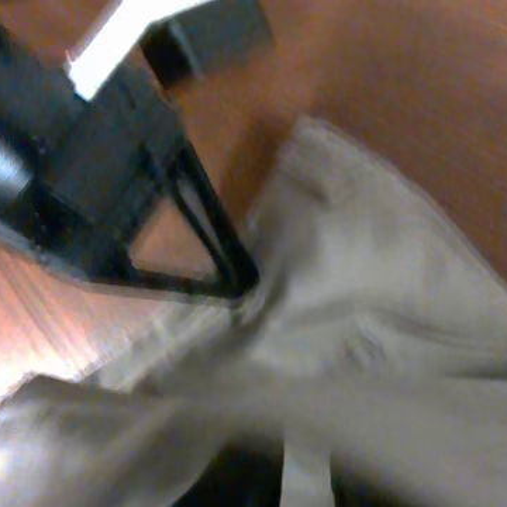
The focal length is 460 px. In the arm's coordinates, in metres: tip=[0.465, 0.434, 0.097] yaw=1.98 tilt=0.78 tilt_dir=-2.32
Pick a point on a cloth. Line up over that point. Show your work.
Cloth: at (386, 364)
Going straight down, the gripper lands at: (394, 402)
Offset right in the picture ≈ -0.003 m
Offset up in the picture ≈ 0.015 m
Picture right, in the arm's axes = (cos(yaw), sin(yaw)) = (cos(1.98), sin(1.98)) = (-0.398, 0.917)
Picture up, in the arm's axes = (-sin(yaw), cos(yaw)) = (-0.917, -0.398)
Move = offset right × picture right + offset up × picture up = -0.003 × (-0.398, 0.917) + 0.015 × (-0.917, -0.398) = (-0.013, -0.009) m
New position = tip + move = (0.465, 0.434) + (-0.013, -0.009) = (0.452, 0.425) m
Length of the move = √((-0.013)² + (-0.009)²) = 0.016 m
Lined up to begin with (within 0.02 m)? 0.016 < 0.02, so yes
